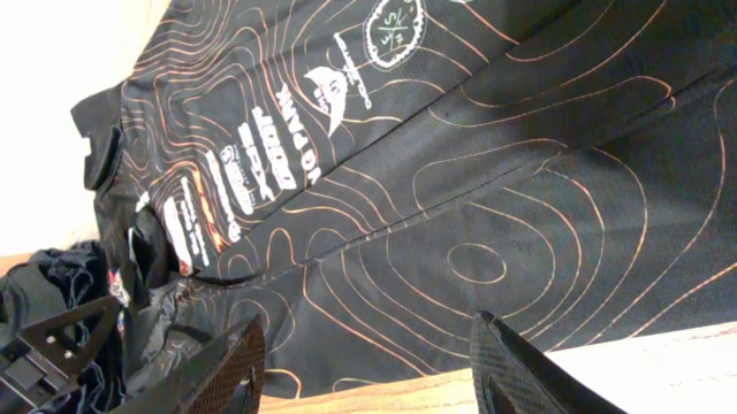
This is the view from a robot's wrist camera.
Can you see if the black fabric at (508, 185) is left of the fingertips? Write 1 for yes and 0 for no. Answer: 0
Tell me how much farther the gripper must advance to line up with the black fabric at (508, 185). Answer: 3.4 in
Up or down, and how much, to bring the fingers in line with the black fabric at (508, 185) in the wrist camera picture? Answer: Up: 0.4 in
